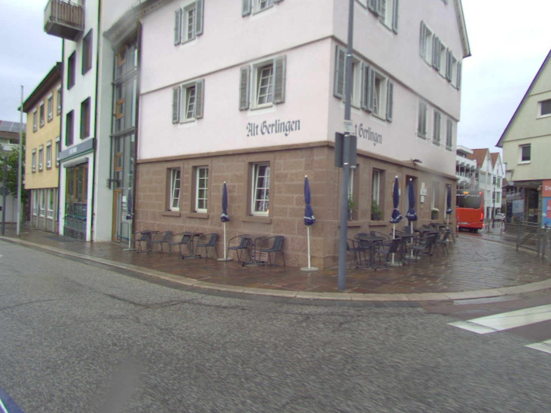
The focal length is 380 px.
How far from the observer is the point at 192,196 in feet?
40.3

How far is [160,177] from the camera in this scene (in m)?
13.4

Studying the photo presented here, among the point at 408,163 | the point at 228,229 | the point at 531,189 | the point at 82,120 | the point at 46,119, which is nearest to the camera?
the point at 228,229

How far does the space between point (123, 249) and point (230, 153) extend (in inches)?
261

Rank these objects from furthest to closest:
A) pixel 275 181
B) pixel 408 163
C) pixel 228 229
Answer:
pixel 408 163 → pixel 228 229 → pixel 275 181

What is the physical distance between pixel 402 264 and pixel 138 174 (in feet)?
33.4

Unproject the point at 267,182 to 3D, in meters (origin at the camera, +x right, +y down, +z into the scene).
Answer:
(-0.20, -0.65, 10.40)

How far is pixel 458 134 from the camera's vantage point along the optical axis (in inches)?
643

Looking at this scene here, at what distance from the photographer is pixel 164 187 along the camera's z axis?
43.4ft

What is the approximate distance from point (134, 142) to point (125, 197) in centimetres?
222

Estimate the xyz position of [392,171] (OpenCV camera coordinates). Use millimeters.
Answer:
(3583, -1048, 11381)

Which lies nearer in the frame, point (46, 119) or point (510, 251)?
point (510, 251)

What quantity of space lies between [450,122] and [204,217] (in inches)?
429

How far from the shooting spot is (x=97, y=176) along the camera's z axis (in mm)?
16865

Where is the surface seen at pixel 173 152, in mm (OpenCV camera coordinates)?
(-3449, -1765, 13025)

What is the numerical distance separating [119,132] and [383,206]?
36.5 ft

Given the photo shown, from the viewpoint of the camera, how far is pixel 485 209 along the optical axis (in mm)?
25751

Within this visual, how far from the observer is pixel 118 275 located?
16267mm

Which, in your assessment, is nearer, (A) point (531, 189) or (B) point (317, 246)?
(B) point (317, 246)

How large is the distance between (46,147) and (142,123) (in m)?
18.3

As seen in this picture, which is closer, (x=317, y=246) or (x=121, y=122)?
(x=317, y=246)

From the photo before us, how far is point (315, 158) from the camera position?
29.2ft

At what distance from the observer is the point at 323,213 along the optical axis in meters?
8.73
